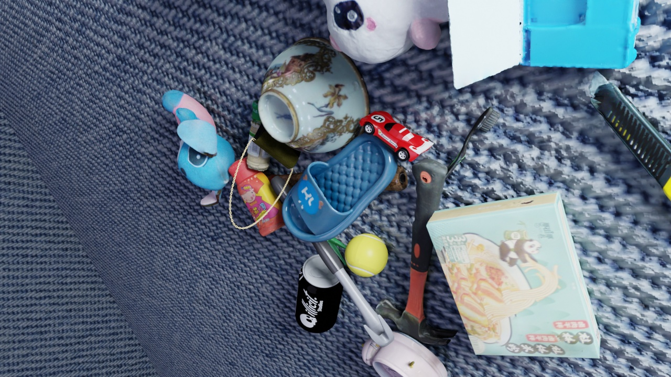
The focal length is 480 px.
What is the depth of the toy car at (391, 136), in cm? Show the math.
Endpoints: (363, 116), (420, 154)
Actual size: about 8.4 cm
Size in the image = sqrt((420 - 363)^2 + (154 - 116)^2) = 69 px
Distance from the camera = focal length * actual size / size in the image = 480 * 8.4 / 69 = 58.4 cm
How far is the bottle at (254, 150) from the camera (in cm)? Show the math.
Endpoints: (257, 100), (251, 168)
Actual size: about 10.9 cm
Size in the image = sqrt((257 - 251)^2 + (168 - 100)^2) = 68 px
Distance from the camera = focal length * actual size / size in the image = 480 * 10.9 / 68 = 76.9 cm
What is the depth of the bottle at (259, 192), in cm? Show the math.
Endpoints: (237, 160), (275, 231)
Actual size: about 13.6 cm
Size in the image = sqrt((275 - 237)^2 + (231 - 160)^2) = 81 px
Distance from the camera = focal length * actual size / size in the image = 480 * 13.6 / 81 = 80.6 cm
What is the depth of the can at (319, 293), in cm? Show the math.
Endpoints: (318, 254), (311, 332)
Actual size: about 14.0 cm
Size in the image = sqrt((318 - 311)^2 + (332 - 254)^2) = 78 px
Distance from the camera = focal length * actual size / size in the image = 480 * 14.0 / 78 = 86.2 cm
